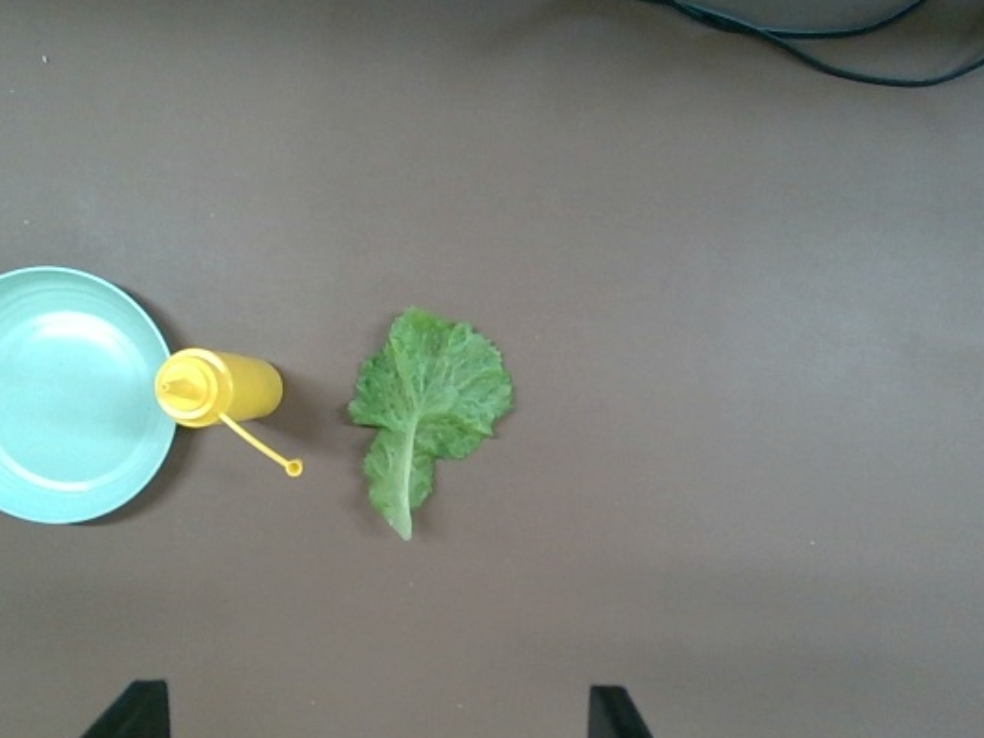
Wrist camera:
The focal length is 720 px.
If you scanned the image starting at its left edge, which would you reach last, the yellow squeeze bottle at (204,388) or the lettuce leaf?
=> The lettuce leaf
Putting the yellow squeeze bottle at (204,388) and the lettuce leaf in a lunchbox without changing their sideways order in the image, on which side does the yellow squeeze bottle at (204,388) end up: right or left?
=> Left
